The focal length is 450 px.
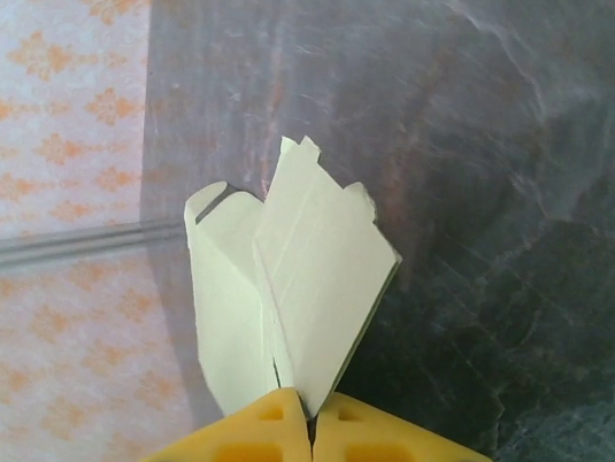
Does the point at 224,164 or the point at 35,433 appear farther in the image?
the point at 35,433

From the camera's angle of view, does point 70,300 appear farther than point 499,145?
Yes

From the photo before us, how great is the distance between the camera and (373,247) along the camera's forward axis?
90 mm

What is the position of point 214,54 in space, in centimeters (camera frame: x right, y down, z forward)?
(-6.1, -11.6, 29.8)

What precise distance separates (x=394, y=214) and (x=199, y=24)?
0.231 m

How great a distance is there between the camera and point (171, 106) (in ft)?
1.384

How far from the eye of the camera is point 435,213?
143 millimetres

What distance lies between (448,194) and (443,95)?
0.096 feet

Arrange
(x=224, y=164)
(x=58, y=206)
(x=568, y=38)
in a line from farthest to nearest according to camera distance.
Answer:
(x=58, y=206)
(x=224, y=164)
(x=568, y=38)

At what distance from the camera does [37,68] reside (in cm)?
45.8

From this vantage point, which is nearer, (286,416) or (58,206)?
(286,416)

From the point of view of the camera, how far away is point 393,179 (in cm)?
15.8

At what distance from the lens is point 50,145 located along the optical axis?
551 millimetres

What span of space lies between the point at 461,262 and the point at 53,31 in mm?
457

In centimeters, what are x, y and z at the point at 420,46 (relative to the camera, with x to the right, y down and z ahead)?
(3.4, -5.6, 13.8)

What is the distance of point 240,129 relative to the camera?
27.8cm

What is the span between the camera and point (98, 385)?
2.133 feet

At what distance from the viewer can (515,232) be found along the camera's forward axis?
0.386 feet

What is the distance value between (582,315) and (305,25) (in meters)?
0.155

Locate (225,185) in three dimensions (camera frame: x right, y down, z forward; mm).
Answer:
(-57, -32, 316)

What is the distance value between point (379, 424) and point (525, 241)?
6.8cm

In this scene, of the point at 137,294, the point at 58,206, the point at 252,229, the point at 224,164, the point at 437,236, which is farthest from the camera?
the point at 137,294

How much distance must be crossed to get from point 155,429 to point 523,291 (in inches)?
25.77
